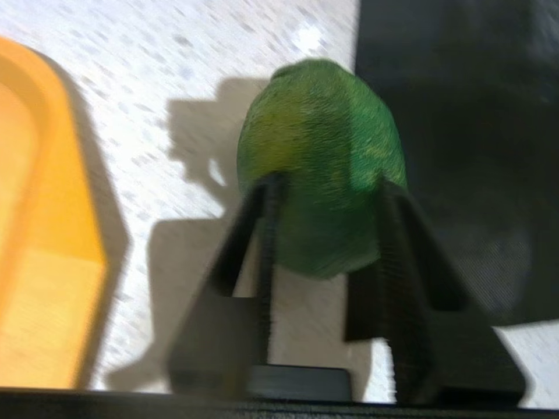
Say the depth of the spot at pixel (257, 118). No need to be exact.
0.13 m.
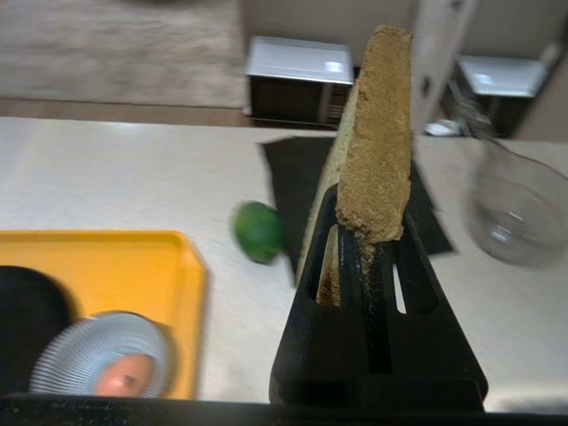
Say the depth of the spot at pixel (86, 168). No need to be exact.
0.62 m.
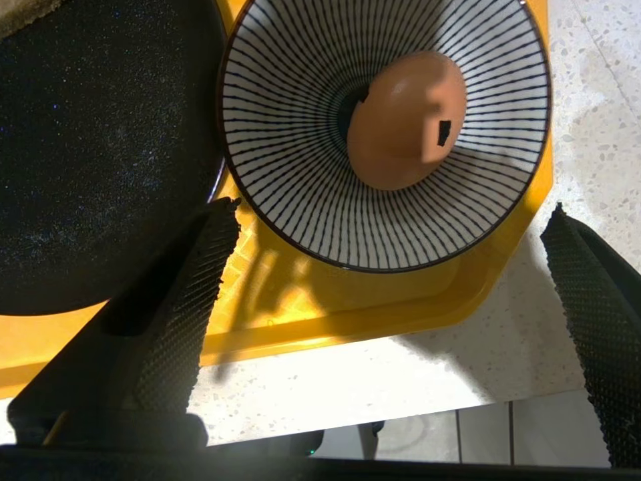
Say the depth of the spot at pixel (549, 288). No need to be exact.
0.23 m.
